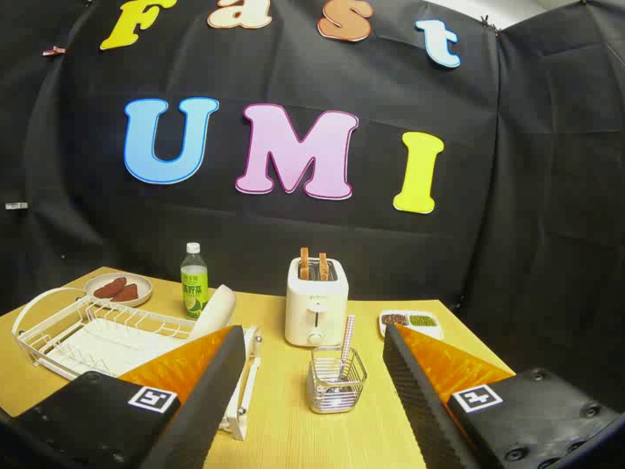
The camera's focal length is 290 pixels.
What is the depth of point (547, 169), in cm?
74.3
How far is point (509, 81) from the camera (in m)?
0.858
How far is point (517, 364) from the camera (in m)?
0.701
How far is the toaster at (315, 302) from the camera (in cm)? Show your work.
True span ≈ 11.4 cm
Edges: (285, 301), (346, 304)
Apparent span = sqrt((346 - 285)^2 + (304 - 301)^2) = 61 px
Depth = focal length * true span / apparent span = 290 * 11.4 / 61 = 54.2 cm
